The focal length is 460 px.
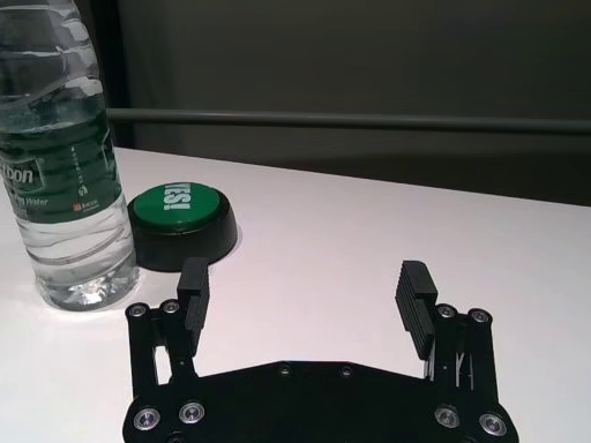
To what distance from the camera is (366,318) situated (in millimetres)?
285

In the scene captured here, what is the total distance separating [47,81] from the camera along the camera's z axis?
212 mm

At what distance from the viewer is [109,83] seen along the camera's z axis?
94.0 cm

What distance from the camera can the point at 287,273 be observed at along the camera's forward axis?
1.055ft

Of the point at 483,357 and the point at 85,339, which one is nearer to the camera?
the point at 483,357

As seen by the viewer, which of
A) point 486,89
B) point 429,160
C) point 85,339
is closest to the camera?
point 85,339

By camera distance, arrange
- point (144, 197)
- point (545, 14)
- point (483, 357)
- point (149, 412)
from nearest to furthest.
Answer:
point (149, 412), point (483, 357), point (144, 197), point (545, 14)

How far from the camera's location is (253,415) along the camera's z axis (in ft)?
0.332

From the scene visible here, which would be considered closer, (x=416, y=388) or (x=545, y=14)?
(x=416, y=388)

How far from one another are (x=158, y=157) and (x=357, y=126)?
0.353 meters

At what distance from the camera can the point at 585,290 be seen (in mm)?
314

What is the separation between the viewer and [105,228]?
26.7 cm

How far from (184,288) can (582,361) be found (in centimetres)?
23.2

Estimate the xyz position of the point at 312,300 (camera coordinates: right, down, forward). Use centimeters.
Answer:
(1.1, 5.1, 29.8)

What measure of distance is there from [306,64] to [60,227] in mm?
707

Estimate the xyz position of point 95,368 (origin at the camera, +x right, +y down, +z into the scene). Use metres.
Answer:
(-0.110, 0.081, 0.245)

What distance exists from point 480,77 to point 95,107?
0.790m

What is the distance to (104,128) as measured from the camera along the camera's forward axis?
9.74 inches

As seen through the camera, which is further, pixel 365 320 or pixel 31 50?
pixel 365 320

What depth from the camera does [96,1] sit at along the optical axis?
85.2cm

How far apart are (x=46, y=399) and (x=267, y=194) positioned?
9.74 inches

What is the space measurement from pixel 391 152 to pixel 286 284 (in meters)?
0.709

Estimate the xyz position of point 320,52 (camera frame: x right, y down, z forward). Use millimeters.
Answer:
(46, -318, 854)
